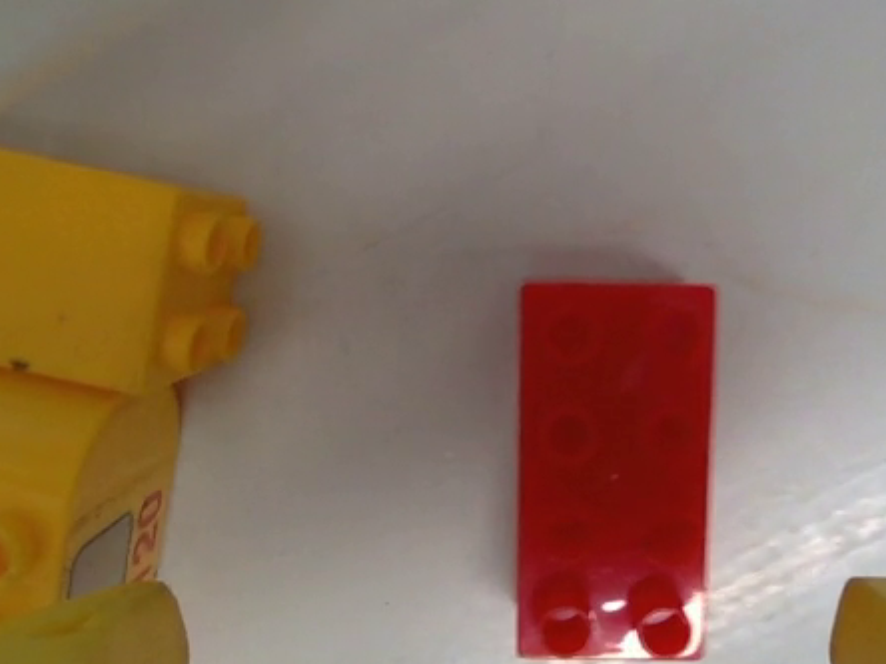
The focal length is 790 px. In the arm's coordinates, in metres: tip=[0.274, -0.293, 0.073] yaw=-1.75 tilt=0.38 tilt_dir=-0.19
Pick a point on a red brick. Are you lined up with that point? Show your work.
Red brick: at (613, 471)
Where the gripper would land: (505, 527)
Offset right in the image ~ 0.018 m
Offset up in the image ~ 0.009 m
Image right, in the arm's axes = (cos(yaw), sin(yaw)) = (cos(-1.75), sin(-1.75)) = (-0.178, -0.984)
Image up, in the arm's axes = (-sin(yaw), cos(yaw)) = (0.984, -0.178)
Move = offset right * image right + offset up * image up = 0.018 * (-0.178, -0.984) + 0.009 * (0.984, -0.178) = (0.006, -0.019) m
Goal = tip + move = (0.274, -0.293) + (0.006, -0.019) = (0.280, -0.312) m
Length of the move = sqrt(0.006**2 + (-0.019)**2) = 0.01992 m
Lined up (within 0.02 m)? 0.01992 < 0.02, so yes
